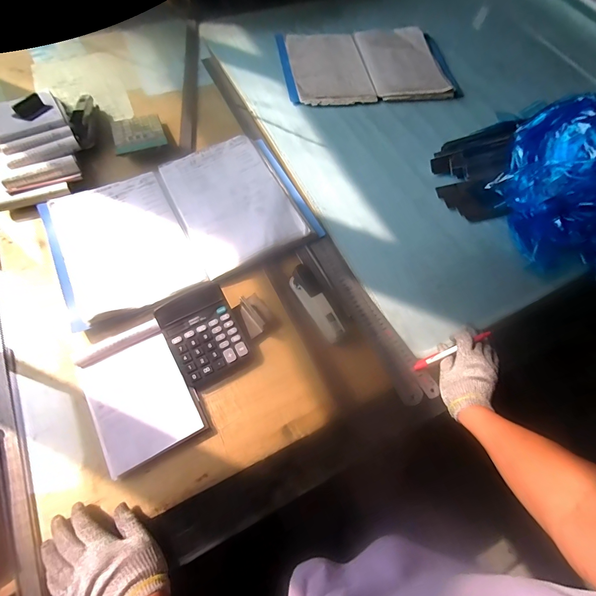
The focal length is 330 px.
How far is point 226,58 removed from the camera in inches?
38.72

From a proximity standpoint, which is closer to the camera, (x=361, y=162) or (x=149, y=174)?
(x=149, y=174)

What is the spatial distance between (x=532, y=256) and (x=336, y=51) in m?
0.832

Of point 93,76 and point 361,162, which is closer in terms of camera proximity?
point 361,162

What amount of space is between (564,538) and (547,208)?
64.2cm

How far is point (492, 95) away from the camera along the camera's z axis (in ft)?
3.297

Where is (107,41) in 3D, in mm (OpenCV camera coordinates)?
(-580, -779, 1011)

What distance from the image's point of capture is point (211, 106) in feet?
2.859

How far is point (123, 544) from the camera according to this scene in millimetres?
425

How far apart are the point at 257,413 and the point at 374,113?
82.7cm

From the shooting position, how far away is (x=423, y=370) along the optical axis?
1.920ft

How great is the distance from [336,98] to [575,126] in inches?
21.92

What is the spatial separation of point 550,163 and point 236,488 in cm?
86.7

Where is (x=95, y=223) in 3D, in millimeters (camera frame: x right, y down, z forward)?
(-411, -150, 675)

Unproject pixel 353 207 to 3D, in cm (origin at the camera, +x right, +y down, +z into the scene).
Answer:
(12.6, -20.4, 75.2)

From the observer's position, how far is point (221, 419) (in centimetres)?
53.7

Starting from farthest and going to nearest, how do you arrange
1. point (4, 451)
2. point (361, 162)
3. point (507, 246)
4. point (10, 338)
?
point (361, 162), point (507, 246), point (10, 338), point (4, 451)

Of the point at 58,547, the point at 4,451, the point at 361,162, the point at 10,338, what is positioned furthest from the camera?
the point at 361,162

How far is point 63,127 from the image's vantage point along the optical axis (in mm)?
732

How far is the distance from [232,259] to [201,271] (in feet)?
0.204

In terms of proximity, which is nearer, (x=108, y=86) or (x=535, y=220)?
(x=535, y=220)

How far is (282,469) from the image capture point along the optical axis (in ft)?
1.683

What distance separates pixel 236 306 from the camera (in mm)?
620
